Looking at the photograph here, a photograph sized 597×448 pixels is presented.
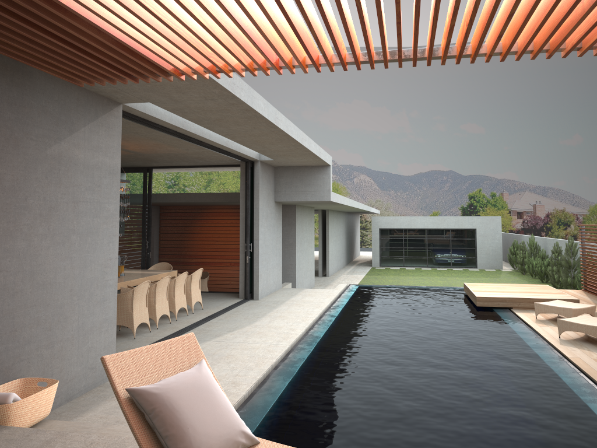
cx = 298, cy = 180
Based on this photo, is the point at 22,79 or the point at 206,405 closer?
the point at 206,405

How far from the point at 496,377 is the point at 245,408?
3.03m

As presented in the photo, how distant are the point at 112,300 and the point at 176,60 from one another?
10.7ft

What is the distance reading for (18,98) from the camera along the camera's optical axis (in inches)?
182

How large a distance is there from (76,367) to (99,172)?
6.84 feet

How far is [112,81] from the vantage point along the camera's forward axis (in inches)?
183

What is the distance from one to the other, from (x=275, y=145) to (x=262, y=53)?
19.7 ft

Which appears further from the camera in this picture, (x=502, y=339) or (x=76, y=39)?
(x=502, y=339)

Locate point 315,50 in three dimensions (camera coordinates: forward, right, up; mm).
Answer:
(4077, 136, 1030)

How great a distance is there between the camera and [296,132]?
919 centimetres

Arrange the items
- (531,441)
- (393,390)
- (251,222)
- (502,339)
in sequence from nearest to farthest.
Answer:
(531,441), (393,390), (502,339), (251,222)

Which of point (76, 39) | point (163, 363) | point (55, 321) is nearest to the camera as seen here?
point (163, 363)

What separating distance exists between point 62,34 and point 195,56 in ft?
3.10

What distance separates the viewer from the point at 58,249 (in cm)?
512

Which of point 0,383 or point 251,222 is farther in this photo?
point 251,222

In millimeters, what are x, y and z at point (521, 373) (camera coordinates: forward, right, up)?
(6257, 2708, -2334)

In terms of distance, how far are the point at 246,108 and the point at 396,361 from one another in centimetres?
383

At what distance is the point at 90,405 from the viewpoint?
5.15 metres

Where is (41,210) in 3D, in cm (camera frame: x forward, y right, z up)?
(489, -244, -29)

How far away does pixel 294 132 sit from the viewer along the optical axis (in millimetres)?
8999

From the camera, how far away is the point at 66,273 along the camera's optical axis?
523cm

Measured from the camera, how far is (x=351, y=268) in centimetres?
2725

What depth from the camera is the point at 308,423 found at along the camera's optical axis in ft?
15.4
